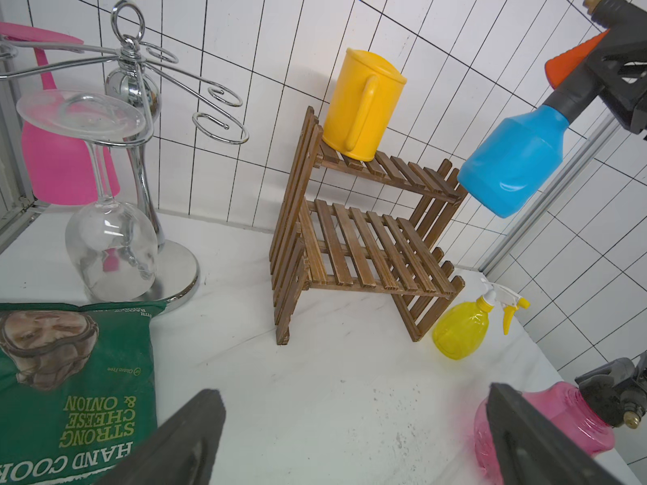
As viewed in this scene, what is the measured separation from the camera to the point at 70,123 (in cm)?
22.0

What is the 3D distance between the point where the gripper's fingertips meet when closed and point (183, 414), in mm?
49

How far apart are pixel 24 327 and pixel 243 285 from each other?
0.26 m

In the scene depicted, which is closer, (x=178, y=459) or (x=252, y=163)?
(x=178, y=459)

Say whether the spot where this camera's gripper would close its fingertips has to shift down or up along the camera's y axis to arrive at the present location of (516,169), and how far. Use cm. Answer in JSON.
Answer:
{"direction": "up", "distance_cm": 12.8}

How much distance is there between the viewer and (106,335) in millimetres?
323

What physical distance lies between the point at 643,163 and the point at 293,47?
2.642 feet

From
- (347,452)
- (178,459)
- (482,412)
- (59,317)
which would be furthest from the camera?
(482,412)

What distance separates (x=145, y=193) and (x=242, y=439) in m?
0.31

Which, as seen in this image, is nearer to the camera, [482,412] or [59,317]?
[59,317]

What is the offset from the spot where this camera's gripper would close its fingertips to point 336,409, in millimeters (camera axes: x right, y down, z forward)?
(13, 181, 308)

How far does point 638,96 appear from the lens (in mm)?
236

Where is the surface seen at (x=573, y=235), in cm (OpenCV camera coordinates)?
(66.4, -1.7, 67.4)

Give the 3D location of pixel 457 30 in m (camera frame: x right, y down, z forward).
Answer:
(0.246, -0.362, 0.481)

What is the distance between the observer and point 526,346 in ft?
2.17

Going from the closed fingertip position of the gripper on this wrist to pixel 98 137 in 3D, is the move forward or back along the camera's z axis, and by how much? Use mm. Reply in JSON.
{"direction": "forward", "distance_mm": 124}

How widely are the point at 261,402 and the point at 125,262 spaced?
0.766 ft

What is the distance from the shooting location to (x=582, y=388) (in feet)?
1.03

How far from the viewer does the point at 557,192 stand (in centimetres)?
71.7

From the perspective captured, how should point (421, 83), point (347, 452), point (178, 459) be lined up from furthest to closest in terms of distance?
1. point (421, 83)
2. point (347, 452)
3. point (178, 459)

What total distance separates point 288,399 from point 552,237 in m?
0.80

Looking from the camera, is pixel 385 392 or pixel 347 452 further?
pixel 385 392

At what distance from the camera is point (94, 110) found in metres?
0.24

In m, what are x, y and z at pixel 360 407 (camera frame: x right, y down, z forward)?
(0.058, 0.239, 0.416)

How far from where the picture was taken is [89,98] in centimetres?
24.8

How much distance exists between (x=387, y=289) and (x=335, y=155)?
20.1 centimetres

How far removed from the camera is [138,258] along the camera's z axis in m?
0.31
